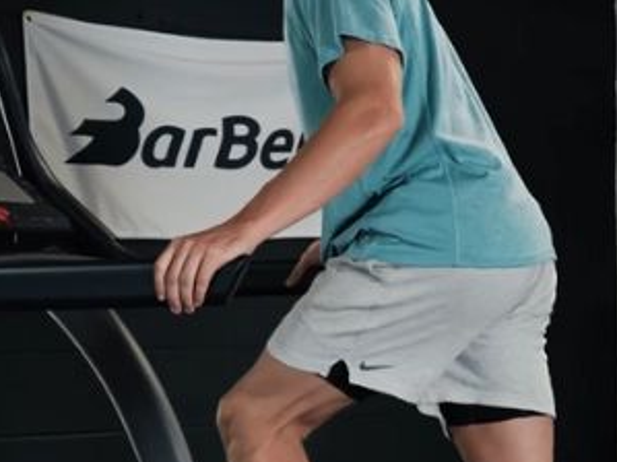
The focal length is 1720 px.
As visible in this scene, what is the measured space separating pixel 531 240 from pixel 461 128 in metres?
0.19

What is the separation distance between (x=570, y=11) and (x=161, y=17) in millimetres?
1501

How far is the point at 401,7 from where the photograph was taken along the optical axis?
95.1 inches

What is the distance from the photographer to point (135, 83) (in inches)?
173

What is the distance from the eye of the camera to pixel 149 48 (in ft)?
14.6

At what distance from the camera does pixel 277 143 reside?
4.65 meters

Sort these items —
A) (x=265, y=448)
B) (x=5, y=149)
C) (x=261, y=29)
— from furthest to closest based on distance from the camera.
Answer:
(x=261, y=29), (x=5, y=149), (x=265, y=448)

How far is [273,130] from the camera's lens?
4649 millimetres

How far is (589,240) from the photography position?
543 cm

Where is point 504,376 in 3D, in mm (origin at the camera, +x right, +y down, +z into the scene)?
(286, 212, 2501)

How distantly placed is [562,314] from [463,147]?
9.76 ft

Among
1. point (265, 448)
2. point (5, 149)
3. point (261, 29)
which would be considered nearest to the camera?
point (265, 448)

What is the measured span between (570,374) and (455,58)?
9.64ft

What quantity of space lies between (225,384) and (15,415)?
650 millimetres

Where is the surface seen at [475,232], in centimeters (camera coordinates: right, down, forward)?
(24, 0, 244)

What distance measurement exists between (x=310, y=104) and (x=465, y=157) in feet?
0.80

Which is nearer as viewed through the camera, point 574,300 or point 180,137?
point 180,137

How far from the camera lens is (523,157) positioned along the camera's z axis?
528 centimetres

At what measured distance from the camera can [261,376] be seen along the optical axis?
7.89 ft

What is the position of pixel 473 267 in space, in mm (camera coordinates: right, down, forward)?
(234, 51, 2435)

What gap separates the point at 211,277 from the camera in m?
2.14

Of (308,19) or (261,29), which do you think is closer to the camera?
(308,19)

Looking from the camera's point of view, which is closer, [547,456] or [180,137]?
[547,456]
